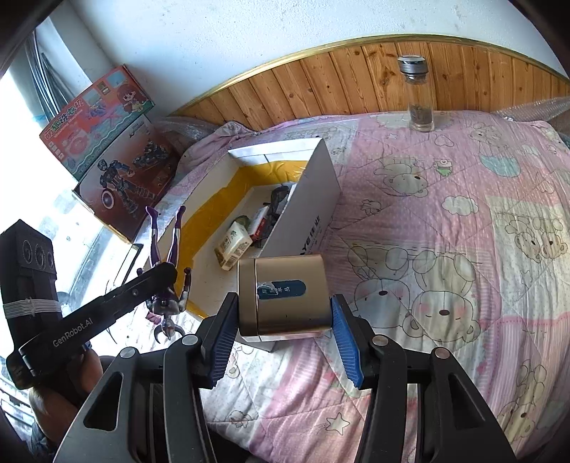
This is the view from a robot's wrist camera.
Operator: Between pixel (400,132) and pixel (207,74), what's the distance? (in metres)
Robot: 0.645 metres.
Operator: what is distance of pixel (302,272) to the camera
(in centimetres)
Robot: 12.9 centimetres.
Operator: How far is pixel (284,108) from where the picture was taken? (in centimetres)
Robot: 62.6 centimetres.
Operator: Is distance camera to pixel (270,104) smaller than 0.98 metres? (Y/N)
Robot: Y.
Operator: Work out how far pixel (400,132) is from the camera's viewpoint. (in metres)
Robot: 0.427 metres.
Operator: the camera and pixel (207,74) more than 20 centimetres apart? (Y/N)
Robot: Y.
